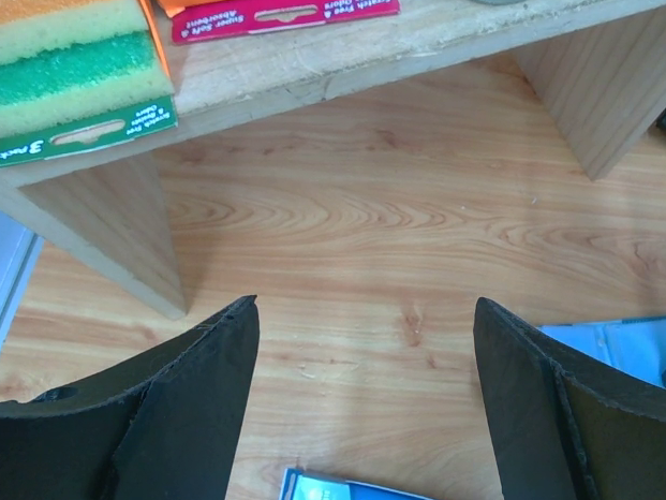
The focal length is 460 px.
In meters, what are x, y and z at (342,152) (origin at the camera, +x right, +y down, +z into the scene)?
(0.010, -0.090, 0.434)

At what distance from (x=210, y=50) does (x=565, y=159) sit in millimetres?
342

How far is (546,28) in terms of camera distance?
20.8cm

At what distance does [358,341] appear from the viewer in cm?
36.3

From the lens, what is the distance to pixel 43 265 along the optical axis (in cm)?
40.8

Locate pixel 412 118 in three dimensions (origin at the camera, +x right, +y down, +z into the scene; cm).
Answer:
(7.7, -12.7, 44.4)

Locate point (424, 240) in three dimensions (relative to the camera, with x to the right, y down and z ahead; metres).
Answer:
(0.078, -0.008, 0.392)

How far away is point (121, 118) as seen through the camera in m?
0.187

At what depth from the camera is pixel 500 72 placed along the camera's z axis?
45.9 cm

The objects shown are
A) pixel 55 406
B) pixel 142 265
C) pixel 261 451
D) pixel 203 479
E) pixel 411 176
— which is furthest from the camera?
pixel 411 176

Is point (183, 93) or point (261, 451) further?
point (261, 451)

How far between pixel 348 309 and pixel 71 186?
210 millimetres

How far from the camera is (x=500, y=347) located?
4.59 inches

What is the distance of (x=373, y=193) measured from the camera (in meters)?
0.415

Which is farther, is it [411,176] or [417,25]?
[411,176]

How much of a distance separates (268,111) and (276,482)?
0.844 feet

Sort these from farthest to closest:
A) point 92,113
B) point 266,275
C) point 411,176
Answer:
point 411,176
point 266,275
point 92,113

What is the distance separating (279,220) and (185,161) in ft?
0.363

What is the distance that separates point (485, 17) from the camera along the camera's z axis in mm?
201

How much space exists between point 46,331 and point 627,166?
0.521m

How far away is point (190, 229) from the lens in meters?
0.414

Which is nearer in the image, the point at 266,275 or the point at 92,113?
the point at 92,113

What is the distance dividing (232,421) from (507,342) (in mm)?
73
